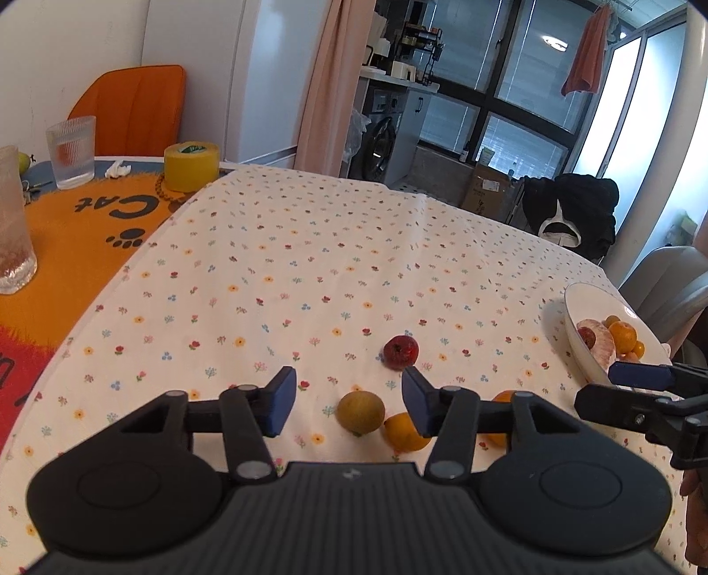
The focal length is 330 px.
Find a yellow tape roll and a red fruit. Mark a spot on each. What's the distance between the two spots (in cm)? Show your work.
Yellow tape roll: at (190, 166), depth ≈ 36.2 cm
Red fruit: at (400, 351), depth ≈ 22.6 cm
Gap in the image plane ≈ 31.5 cm
Depth gap = 36.2 - 22.6 = 13.6 cm
Distance = √(gap in the image plane² + depth gap²) = √(31.5² + 13.6²) = 34.3 cm
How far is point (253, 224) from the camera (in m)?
0.340
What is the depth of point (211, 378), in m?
0.191
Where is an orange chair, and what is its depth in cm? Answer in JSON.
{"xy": [132, 105], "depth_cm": 71.0}
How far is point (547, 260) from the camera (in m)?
0.460
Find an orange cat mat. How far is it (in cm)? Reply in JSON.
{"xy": [89, 230], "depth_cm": 27.8}
